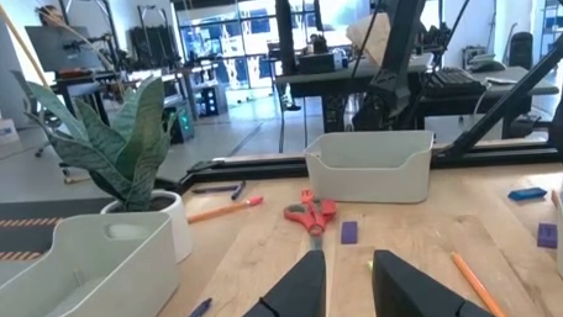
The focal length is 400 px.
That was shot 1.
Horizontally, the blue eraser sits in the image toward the right.
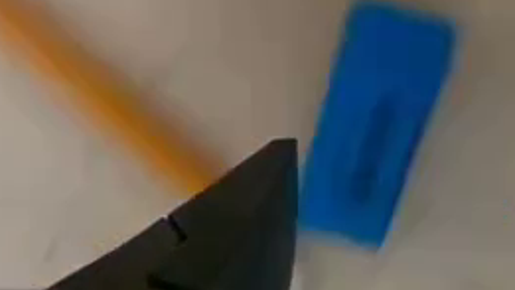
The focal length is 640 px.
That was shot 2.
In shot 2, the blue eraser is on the right.
